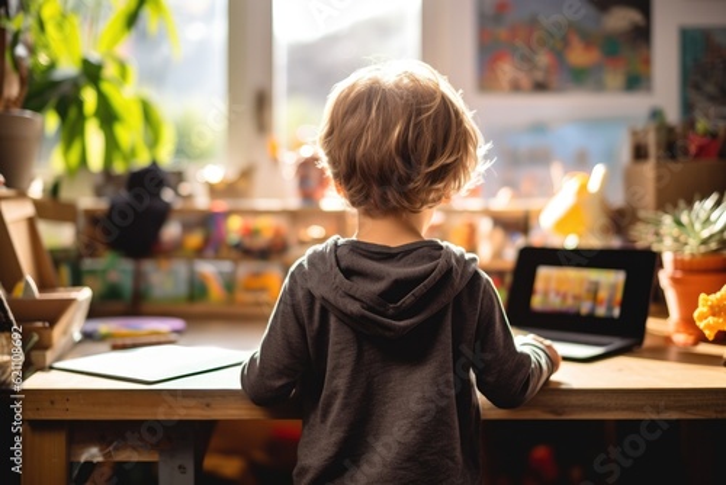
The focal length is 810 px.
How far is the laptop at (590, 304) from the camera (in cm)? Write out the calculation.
Opposite edges: (506, 305), (649, 305)
Real size ≈ 26.1 cm
Size in pixels = 649 − 506 = 143 px
Depth = focal length × real size / size in pixels = 810 × 26.1 / 143 = 147.8 cm
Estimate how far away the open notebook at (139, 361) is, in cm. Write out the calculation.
Opposite edges: (52, 368), (250, 351)
Real size ≈ 31.2 cm
Size in pixels = √((250 − 52)² + (368 − 351)²) = 199 px
Depth = focal length × real size / size in pixels = 810 × 31.2 / 199 = 127.0 cm
